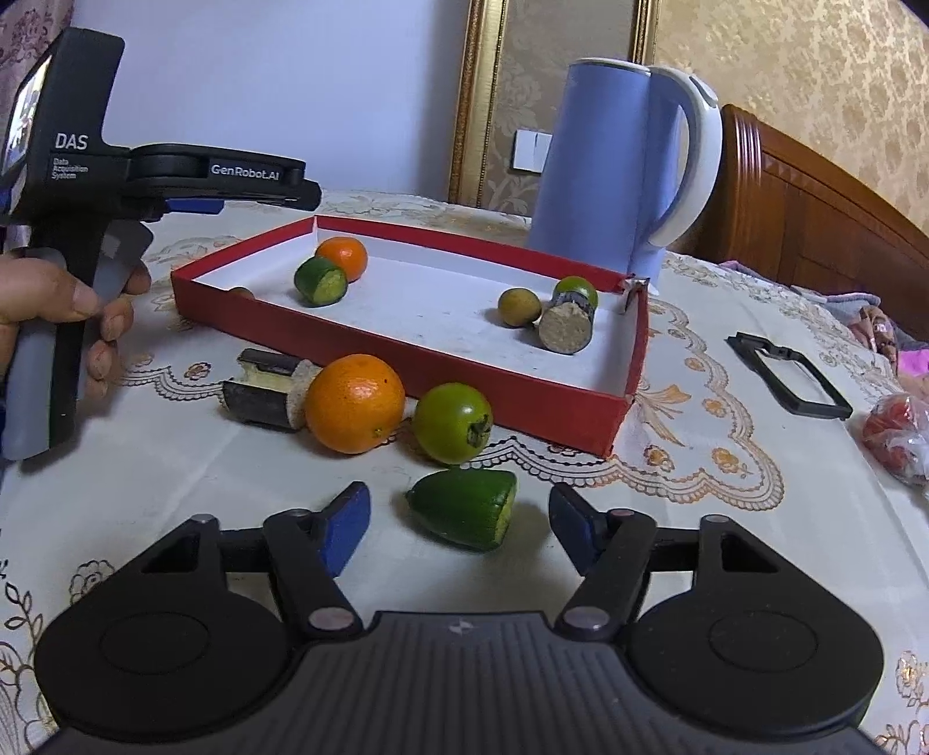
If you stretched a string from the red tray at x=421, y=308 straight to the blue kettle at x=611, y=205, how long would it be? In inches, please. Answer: 8 inches.
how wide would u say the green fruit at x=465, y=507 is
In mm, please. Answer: 27 millimeters.
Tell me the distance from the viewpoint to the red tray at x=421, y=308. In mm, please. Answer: 316 millimeters.
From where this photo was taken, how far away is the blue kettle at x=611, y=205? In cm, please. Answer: 36 centimeters.
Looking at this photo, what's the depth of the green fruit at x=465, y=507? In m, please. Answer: 0.14 meters.
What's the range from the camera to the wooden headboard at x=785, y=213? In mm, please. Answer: 811 millimeters.
